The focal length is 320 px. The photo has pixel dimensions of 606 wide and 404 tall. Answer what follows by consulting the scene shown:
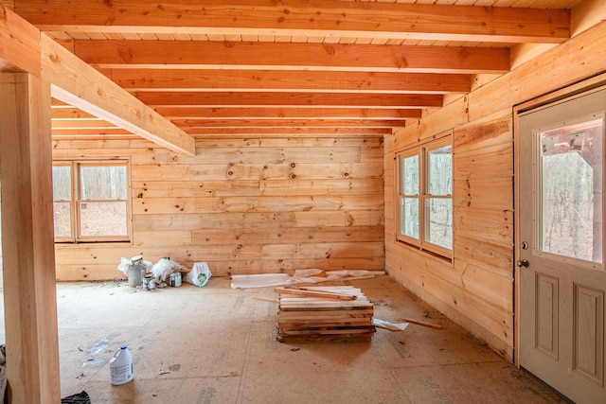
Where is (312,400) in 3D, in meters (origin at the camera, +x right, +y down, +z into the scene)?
(0.07, 1.35, 2.19)

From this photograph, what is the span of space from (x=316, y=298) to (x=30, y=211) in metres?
2.44

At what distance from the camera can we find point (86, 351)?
2926 millimetres

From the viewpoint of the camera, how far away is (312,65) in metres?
2.38

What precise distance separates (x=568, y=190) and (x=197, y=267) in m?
4.74

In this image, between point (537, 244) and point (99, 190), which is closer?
point (537, 244)

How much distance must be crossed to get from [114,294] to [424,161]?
465cm

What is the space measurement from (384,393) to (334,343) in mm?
800

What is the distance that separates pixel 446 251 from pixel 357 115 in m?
1.89

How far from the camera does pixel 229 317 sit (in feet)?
12.1

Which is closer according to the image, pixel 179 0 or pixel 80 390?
pixel 179 0

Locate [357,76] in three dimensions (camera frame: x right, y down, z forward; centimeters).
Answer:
(49, -114, 292)

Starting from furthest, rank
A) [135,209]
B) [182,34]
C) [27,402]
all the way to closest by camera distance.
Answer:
1. [135,209]
2. [182,34]
3. [27,402]

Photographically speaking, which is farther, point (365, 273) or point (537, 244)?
point (365, 273)

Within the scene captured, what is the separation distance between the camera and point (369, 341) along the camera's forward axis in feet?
10.0

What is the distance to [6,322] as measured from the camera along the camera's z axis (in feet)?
5.54

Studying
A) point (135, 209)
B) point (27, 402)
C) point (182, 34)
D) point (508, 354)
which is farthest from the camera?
point (135, 209)

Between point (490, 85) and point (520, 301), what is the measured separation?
1816mm

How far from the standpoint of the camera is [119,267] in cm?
515

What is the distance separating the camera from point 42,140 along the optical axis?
177 cm

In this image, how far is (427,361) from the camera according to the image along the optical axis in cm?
267

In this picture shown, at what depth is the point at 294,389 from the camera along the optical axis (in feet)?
7.61

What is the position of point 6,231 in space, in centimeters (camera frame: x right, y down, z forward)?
(-155, 15, 169)
